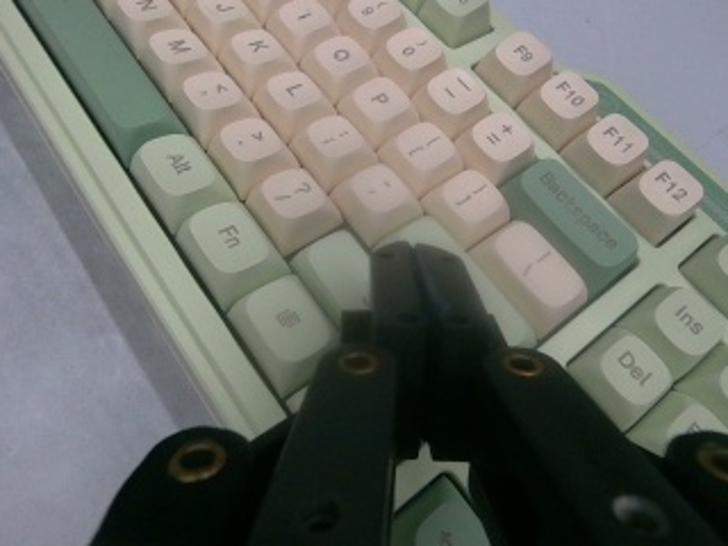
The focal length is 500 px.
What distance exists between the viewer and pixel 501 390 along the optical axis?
0.066m

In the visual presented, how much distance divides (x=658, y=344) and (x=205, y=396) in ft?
0.337

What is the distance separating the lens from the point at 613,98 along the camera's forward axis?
0.153 metres

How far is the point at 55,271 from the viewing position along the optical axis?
12.9 centimetres

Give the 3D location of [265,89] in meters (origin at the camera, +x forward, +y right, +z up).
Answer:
(0.132, -0.026, 0.049)

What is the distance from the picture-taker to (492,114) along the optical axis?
13.5 cm

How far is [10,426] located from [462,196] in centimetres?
11.8

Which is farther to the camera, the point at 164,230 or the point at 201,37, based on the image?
the point at 201,37

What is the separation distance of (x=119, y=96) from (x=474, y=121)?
9.3cm

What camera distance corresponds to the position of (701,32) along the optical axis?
0.802 ft

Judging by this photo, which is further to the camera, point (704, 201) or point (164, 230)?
point (704, 201)

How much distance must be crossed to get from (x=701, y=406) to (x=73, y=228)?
0.162 metres

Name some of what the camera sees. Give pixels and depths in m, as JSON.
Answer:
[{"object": "Backspace key", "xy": [576, 224], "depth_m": 0.123}]

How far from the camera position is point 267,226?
0.117 m

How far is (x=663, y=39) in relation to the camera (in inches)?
9.26

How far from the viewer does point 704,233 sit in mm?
135

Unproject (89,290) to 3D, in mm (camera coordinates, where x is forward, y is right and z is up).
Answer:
(128, -71, -4)
